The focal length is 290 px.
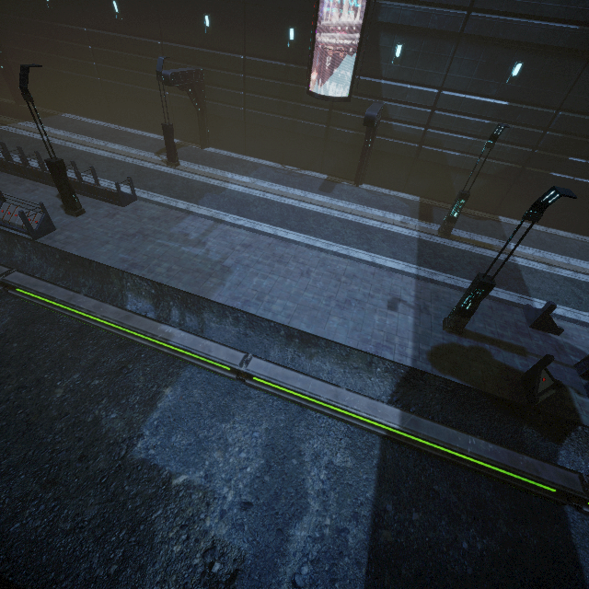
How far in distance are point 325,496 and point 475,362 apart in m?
6.62

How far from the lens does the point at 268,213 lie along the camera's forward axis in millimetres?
16156

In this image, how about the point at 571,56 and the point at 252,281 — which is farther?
the point at 571,56

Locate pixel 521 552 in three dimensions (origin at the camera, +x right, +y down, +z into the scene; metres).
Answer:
(5.60, 6.37, 7.27)

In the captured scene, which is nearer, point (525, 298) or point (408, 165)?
point (525, 298)

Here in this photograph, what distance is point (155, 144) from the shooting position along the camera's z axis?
72.3 feet

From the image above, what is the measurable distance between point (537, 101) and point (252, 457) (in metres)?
21.5

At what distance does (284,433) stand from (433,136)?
60.7 ft

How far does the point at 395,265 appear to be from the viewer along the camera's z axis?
45.5ft

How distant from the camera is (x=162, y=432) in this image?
841cm

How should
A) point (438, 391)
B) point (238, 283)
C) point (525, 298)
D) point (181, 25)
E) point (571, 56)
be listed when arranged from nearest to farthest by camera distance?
1. point (438, 391)
2. point (238, 283)
3. point (525, 298)
4. point (571, 56)
5. point (181, 25)

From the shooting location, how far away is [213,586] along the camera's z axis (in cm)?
627

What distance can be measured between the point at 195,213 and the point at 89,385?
374 inches

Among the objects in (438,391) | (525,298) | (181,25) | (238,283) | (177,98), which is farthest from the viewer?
(177,98)

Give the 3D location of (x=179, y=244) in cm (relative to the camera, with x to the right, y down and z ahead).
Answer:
(-515, -225, 1323)

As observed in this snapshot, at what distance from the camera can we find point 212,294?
36.4 ft

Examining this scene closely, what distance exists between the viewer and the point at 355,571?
263 inches

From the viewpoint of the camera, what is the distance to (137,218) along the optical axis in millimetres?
14398

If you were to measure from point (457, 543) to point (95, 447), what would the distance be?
9.63 m

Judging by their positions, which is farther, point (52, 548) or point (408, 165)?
point (408, 165)

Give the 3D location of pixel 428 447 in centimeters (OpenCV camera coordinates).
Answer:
(395, 452, 869)

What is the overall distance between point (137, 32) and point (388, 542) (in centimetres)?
2953

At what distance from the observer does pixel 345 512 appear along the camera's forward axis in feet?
24.6
